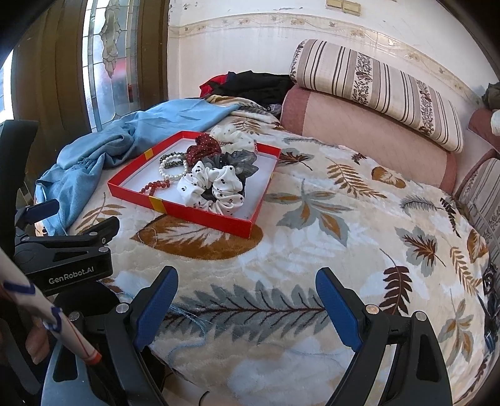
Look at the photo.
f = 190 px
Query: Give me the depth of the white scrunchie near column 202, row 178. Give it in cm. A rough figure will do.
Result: 24 centimetres
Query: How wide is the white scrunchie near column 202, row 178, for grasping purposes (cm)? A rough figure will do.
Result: 6 centimetres
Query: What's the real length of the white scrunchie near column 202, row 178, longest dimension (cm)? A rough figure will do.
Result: 8 centimetres
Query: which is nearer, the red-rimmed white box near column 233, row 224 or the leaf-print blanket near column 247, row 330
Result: the leaf-print blanket
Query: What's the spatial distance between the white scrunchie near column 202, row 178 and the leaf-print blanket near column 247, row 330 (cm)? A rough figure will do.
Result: 19 centimetres
